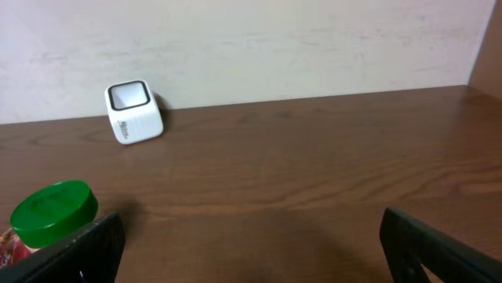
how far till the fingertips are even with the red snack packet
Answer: 124 mm
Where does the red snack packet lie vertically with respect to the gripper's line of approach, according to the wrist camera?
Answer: 149 mm down
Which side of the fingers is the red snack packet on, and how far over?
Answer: 252 mm to the left
